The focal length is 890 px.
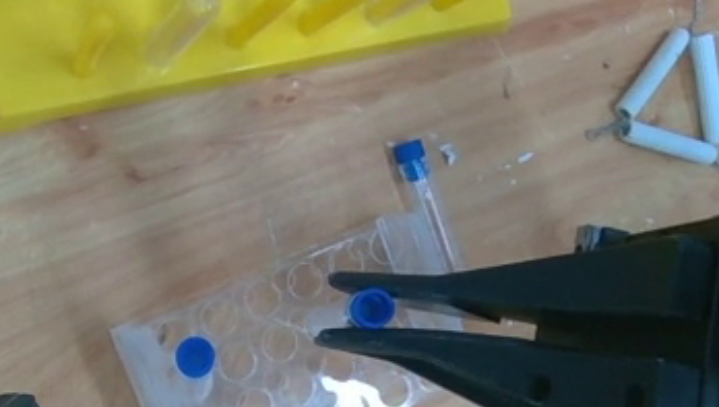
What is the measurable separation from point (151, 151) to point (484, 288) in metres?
0.16

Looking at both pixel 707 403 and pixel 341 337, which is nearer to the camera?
pixel 707 403

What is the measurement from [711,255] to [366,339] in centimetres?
10.7

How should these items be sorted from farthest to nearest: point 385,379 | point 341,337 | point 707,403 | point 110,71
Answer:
point 385,379
point 110,71
point 341,337
point 707,403

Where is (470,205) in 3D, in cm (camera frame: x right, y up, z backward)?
(5.0, -0.2, -42.3)

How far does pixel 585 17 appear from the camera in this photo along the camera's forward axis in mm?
456

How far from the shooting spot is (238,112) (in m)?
0.38

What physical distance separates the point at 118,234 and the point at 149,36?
8.0cm

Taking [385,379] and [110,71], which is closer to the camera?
[110,71]

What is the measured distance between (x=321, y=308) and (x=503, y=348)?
5.05 inches

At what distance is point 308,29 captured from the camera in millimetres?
376

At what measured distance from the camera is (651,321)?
0.24 metres

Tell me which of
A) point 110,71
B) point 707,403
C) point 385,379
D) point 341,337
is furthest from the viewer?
point 385,379

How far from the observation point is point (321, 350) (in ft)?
1.21

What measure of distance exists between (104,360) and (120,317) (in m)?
0.02

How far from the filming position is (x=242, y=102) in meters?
0.38

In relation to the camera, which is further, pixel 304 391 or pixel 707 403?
pixel 304 391

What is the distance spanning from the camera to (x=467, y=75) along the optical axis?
42.7 centimetres

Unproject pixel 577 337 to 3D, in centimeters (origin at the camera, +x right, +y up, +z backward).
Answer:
(6.3, -3.9, -26.0)

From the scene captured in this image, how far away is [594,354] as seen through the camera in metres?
0.25

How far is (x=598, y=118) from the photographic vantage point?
1.491 feet

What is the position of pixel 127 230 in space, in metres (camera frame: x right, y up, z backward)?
(-0.095, -0.011, -0.359)

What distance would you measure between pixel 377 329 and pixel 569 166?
7.63 inches
